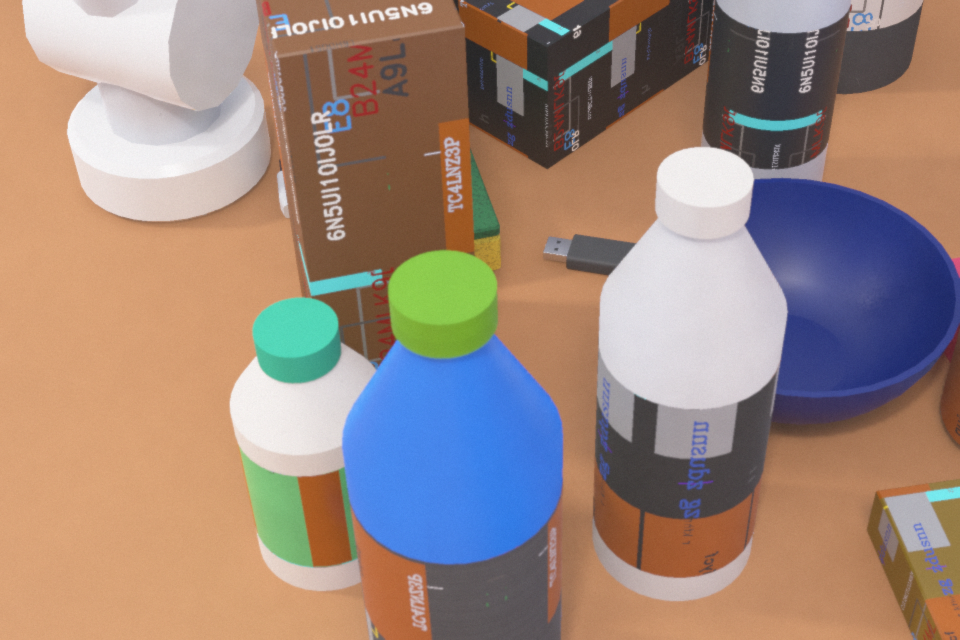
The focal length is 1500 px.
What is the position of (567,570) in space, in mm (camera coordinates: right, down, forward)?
(34, 98, 590)

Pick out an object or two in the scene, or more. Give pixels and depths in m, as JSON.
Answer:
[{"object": "bottle", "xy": [300, 442], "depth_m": 0.530}]

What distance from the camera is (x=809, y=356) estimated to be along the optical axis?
664 millimetres

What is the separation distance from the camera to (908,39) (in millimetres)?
802

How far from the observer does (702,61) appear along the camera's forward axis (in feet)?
2.72

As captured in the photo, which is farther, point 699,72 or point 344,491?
point 699,72

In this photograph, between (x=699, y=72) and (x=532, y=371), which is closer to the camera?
(x=532, y=371)

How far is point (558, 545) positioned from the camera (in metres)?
0.48

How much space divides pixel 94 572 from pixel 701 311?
0.27 metres

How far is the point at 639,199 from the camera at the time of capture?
75.1 centimetres

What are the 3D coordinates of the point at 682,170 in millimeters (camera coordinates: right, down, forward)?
(64, -47, 476)

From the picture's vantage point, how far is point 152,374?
2.212ft

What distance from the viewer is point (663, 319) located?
488 mm

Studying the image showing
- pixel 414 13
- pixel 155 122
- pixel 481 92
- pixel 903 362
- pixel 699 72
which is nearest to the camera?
pixel 414 13

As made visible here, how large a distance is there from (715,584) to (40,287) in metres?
0.35

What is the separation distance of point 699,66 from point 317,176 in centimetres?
34.5

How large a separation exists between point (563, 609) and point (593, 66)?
298mm

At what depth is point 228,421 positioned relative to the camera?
25.69 inches
